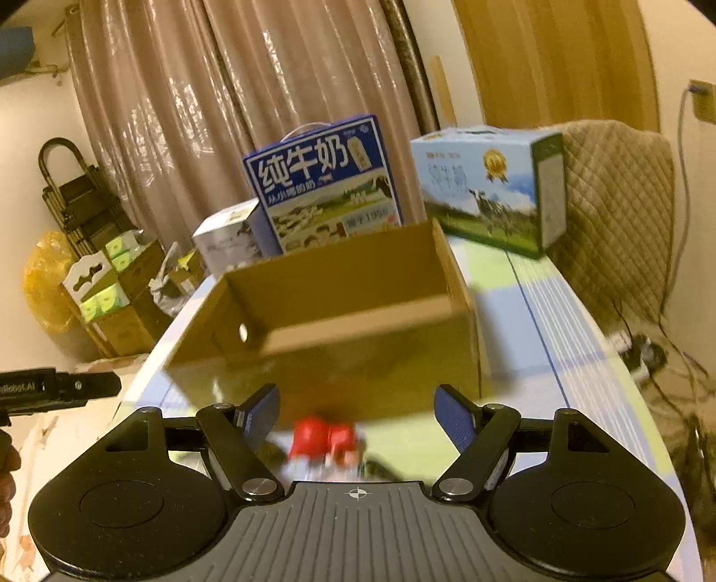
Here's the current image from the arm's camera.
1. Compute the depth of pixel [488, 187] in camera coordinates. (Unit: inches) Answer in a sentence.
Pixel [488, 187] sits 20.1 inches from the camera.
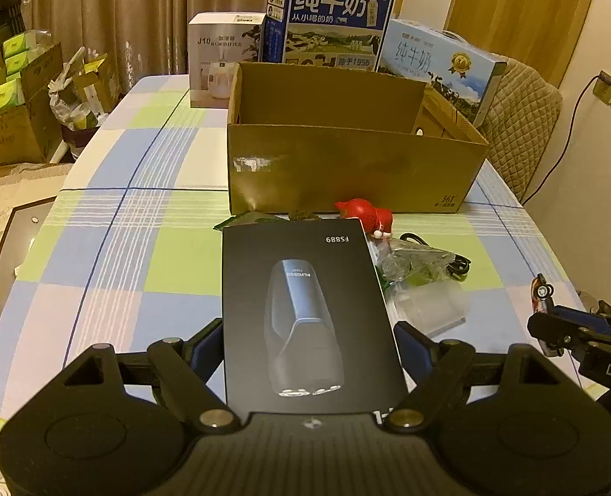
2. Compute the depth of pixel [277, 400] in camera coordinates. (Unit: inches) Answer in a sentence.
Pixel [277, 400] sits 4.8 inches from the camera.
